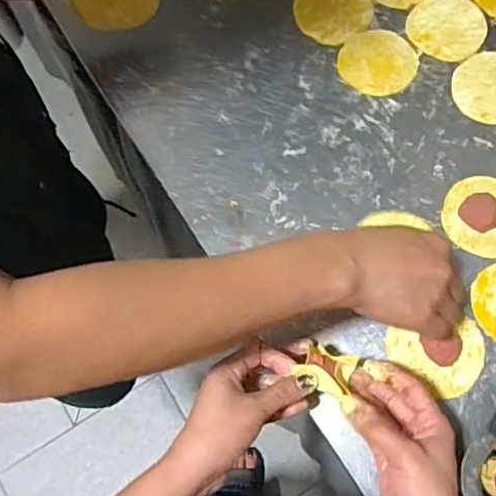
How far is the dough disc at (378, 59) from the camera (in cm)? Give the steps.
Edges: (336, 63), (419, 63)
Physical size ≈ 8.6 cm
Size in pixels = 419 − 336 = 83 px
Focal length ≈ 580 px
Depth = focal length × physical size ÷ size in pixels = 580 × 8.6 ÷ 83 = 60.1 cm
